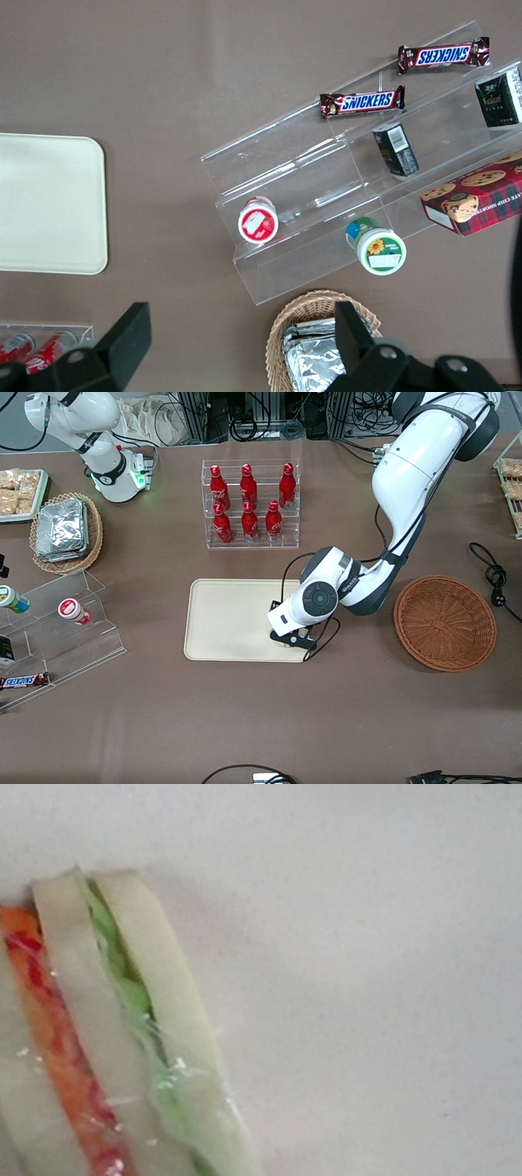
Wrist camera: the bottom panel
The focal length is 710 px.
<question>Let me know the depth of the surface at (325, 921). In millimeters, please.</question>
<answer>Approximately 201 mm.</answer>
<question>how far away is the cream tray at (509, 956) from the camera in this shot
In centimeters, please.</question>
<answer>About 22.0 cm from the camera.</answer>
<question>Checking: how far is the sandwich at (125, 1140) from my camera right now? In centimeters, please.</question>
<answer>I'd say 13.5 cm.</answer>
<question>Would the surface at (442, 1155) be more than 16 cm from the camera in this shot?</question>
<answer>Yep.</answer>
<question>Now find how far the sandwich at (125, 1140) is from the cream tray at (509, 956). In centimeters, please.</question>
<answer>Estimated: 13.6 cm.</answer>
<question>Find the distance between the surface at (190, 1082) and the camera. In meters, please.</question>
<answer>Its depth is about 0.145 m.</answer>
